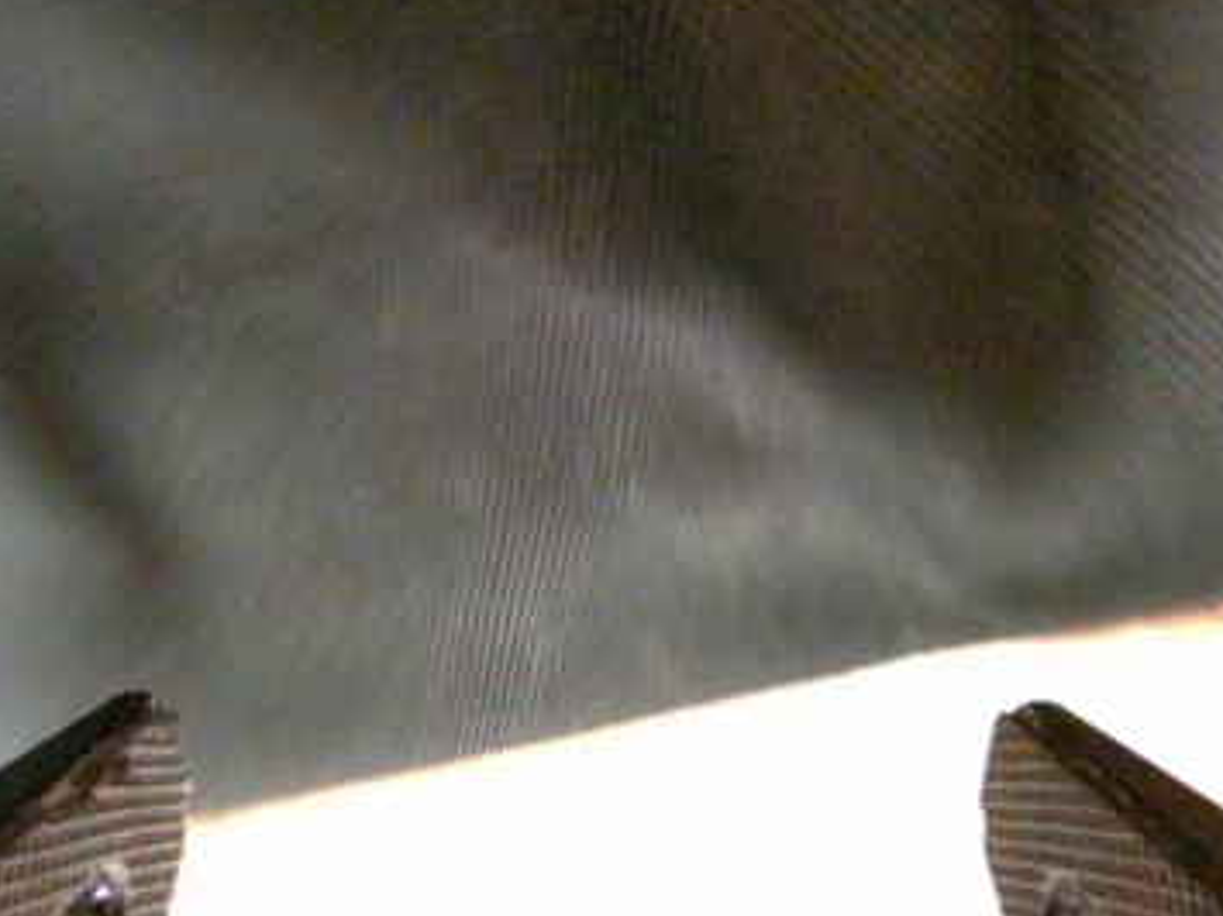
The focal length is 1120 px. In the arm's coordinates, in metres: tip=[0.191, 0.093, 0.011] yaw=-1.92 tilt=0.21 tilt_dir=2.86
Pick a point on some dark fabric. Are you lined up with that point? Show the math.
Dark fabric: at (435, 246)
Going straight down, the gripper lands at: (579, 575)
Gap right in the picture ≈ -0.012 m
Gap up in the picture ≈ 0.038 m
Picture right, in the arm's axes = (cos(yaw), sin(yaw)) = (cos(-1.92), sin(-1.92)) = (-0.342, -0.940)
Picture up, in the arm's axes = (-sin(yaw), cos(yaw)) = (0.940, -0.342)
Move = gap right * picture right + gap up * picture up = -0.012 * (-0.342, -0.940) + 0.038 * (0.940, -0.342) = (0.040, -0.002) m
Goal = tip + move = (0.191, 0.093) + (0.040, -0.002) = (0.231, 0.091) m
Distance to move = sqrt(0.040^2 + (-0.002)^2) = 0.040 m
Lined up (within 0.02 m)? 0.040 >= 0.02, so no
